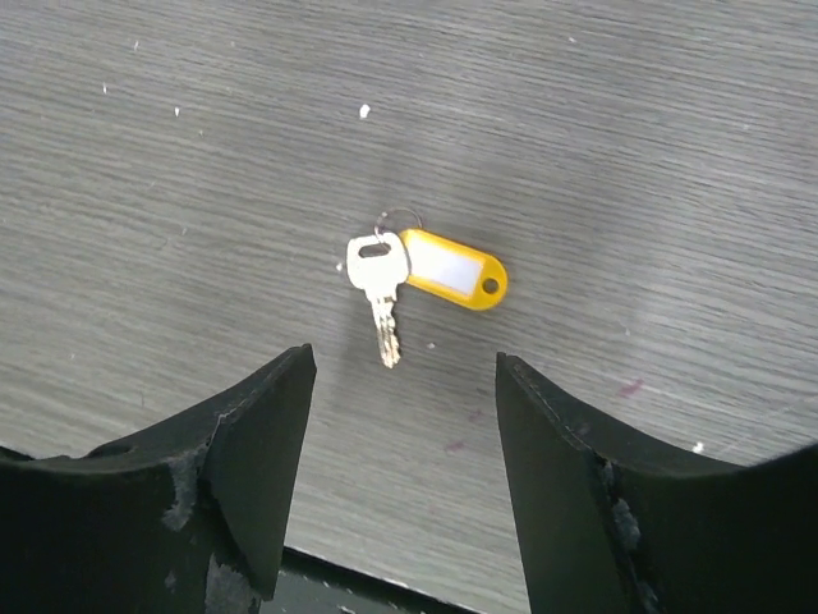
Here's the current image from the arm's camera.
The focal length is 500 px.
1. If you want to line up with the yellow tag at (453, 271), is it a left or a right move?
right
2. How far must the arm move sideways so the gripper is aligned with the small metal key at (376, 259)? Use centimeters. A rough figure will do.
1cm left
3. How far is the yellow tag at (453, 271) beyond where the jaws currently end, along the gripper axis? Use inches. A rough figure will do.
2in
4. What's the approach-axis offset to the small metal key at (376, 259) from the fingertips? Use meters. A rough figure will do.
0.06m
